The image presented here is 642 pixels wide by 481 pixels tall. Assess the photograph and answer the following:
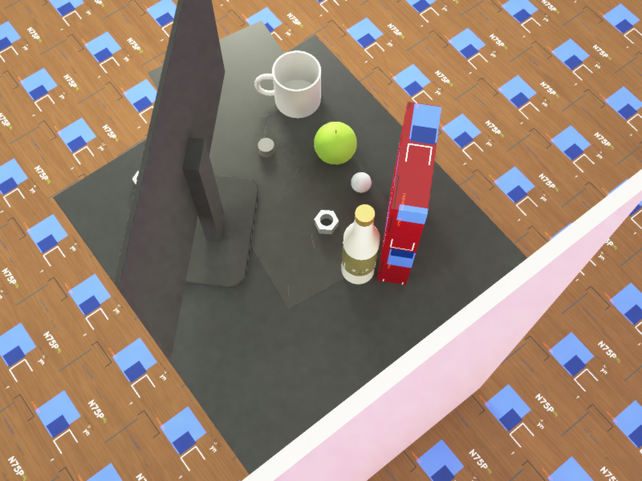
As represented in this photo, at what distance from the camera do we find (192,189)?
1.20 metres

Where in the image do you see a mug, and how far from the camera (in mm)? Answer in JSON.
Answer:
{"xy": [294, 78], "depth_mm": 1534}

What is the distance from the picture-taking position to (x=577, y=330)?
84.89 inches

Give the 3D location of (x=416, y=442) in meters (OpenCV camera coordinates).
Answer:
(0.253, 0.536, 2.032)

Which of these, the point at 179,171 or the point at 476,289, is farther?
the point at 476,289

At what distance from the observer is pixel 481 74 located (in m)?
2.50

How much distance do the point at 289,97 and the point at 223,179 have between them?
20.0 centimetres

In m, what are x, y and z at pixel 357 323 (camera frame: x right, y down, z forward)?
(0.064, 0.146, 1.339)

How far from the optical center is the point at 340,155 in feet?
4.64

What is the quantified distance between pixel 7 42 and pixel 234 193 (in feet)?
5.06

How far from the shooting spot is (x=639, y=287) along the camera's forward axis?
2209mm

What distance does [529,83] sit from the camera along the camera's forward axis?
98.07 inches

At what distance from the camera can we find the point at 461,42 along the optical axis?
2.56 meters

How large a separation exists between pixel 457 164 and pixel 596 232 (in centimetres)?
139.8

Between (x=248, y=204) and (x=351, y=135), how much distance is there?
23.0cm

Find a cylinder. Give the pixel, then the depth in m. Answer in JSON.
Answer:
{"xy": [266, 147], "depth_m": 1.455}

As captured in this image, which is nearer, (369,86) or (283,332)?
(283,332)

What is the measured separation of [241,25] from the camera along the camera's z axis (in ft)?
8.48

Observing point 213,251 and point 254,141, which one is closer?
point 213,251
